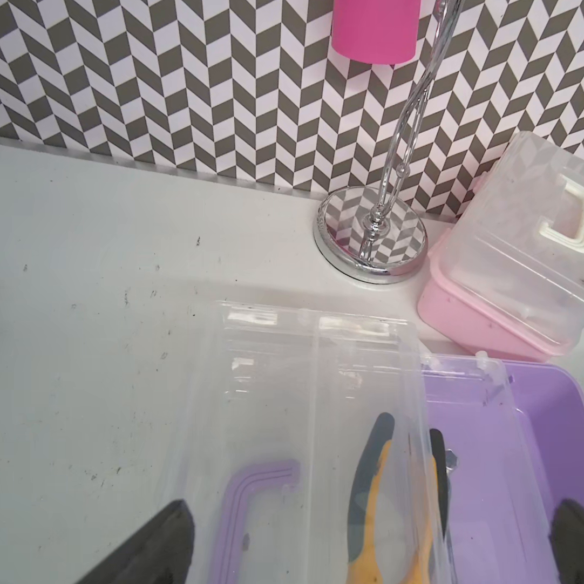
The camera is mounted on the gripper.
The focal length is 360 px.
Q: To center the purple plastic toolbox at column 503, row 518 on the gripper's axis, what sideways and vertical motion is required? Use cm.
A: 13.5 centimeters right; 21.5 centimeters down.
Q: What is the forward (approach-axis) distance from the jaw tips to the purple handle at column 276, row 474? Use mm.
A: 139 millimeters.
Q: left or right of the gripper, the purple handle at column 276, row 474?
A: Left.
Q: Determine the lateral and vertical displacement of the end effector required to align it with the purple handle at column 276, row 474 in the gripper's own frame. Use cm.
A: 5.7 centimeters left; 16.5 centimeters down.
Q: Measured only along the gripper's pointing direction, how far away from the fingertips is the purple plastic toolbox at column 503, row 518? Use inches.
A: 5.4 inches.
